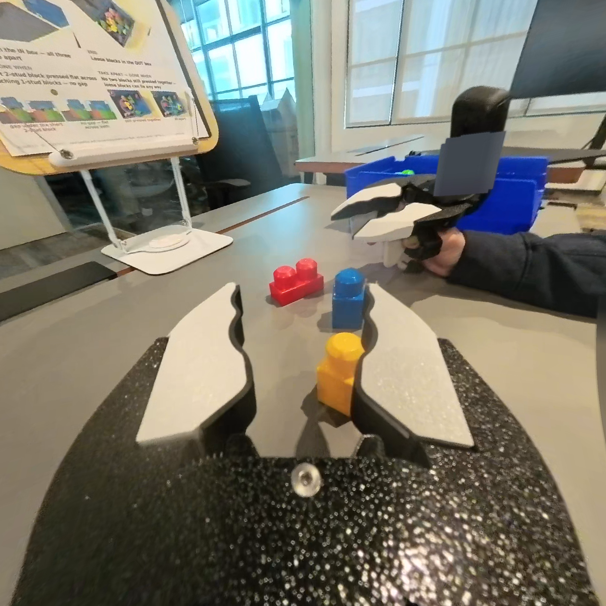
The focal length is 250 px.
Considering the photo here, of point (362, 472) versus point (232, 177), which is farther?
point (232, 177)

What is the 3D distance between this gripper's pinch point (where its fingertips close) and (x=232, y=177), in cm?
127.4

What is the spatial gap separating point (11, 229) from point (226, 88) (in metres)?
3.919

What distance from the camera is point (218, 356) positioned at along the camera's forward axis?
82 millimetres

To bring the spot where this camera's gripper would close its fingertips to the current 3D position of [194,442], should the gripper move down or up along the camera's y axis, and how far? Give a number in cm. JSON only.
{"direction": "down", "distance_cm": 4.3}

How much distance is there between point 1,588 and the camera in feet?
0.417

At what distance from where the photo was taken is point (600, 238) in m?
0.257

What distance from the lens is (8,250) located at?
261.8 centimetres

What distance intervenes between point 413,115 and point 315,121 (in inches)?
54.82

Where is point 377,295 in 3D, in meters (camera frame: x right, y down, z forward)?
(0.033, -0.003, 0.114)

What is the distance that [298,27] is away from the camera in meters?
3.283

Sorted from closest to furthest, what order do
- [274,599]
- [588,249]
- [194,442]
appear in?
[274,599] → [194,442] → [588,249]

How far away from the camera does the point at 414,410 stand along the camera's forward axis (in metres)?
0.067

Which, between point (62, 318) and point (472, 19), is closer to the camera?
point (62, 318)

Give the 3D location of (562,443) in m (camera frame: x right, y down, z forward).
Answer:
(0.167, 0.091, 0.164)

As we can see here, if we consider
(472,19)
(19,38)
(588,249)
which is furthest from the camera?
(472,19)

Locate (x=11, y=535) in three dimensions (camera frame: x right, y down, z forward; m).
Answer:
(-0.165, 0.132, 0.144)

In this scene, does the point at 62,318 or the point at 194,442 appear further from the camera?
the point at 62,318

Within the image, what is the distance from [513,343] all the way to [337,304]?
0.166 meters

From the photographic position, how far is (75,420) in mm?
201

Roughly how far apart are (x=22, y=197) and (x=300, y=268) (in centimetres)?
385.0

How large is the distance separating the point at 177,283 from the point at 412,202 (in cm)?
33.1

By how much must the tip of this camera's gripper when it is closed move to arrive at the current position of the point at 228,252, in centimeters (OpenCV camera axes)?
(-13.4, -8.2, 31.3)

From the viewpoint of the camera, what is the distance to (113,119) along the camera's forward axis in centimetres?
37.1

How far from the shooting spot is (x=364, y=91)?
360.2 cm

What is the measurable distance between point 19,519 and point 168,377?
0.182 m

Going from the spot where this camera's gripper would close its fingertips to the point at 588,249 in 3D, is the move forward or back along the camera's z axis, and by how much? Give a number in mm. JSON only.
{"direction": "forward", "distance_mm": 110}
